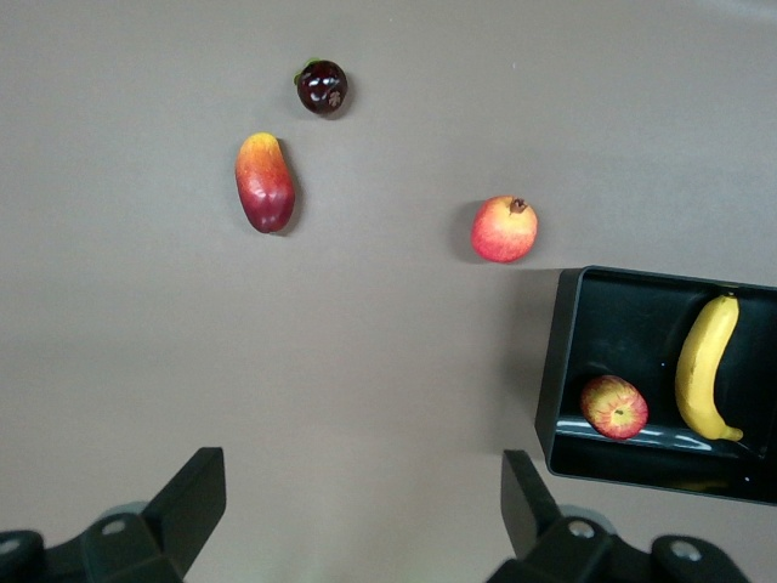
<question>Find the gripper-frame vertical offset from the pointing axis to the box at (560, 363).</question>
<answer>down: 50 millimeters</answer>
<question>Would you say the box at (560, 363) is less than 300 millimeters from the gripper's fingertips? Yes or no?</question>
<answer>no</answer>
